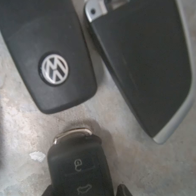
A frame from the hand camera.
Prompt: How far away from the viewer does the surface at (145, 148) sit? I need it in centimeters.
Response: The depth is 9.9 cm.

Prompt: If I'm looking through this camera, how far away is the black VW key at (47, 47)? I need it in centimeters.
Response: I'd say 6.9 cm.

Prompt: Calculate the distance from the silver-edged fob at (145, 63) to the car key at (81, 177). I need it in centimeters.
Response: Roughly 6.7 cm.

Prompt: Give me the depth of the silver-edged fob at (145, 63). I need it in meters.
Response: The silver-edged fob at (145, 63) sits about 0.076 m away.

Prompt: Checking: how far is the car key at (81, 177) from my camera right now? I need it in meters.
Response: It's 0.078 m away.

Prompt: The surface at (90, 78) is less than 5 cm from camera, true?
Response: No

